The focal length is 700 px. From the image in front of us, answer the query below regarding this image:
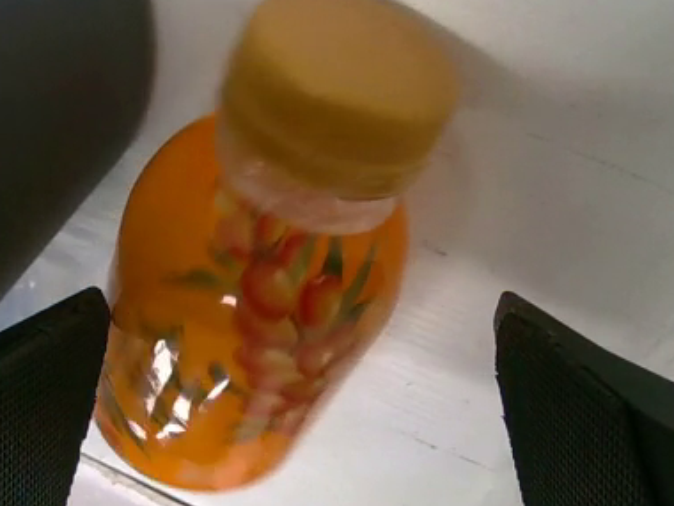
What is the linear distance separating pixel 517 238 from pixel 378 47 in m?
0.06

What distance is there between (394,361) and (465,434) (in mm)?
39

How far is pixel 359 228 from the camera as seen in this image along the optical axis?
139 millimetres

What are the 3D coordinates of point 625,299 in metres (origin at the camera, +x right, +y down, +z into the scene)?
(0.070, 0.011, 0.170)

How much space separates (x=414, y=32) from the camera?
141 millimetres

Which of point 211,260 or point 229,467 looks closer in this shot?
point 211,260

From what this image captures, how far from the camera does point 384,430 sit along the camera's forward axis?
253 millimetres

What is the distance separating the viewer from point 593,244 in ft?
0.53

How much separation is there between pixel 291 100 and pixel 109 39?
52 mm

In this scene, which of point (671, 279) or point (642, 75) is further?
point (671, 279)

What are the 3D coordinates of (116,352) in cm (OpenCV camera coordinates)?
(-4.7, 2.1, 14.7)

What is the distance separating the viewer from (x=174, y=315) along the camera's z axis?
5.36 inches

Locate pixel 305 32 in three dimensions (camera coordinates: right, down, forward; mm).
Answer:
(-6, -44, 138)

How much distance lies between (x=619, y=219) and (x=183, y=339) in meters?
0.10

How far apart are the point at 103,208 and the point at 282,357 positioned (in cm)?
11.2

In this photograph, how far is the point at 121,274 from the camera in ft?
0.48

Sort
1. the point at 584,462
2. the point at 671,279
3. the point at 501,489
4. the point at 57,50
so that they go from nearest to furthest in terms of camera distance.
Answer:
the point at 584,462 < the point at 57,50 < the point at 671,279 < the point at 501,489

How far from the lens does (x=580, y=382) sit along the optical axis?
0.316ft

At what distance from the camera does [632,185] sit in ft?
0.49

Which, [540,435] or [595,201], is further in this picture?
[595,201]

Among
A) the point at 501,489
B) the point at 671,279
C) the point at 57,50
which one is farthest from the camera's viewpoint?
the point at 501,489

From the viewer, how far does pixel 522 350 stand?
0.13 meters
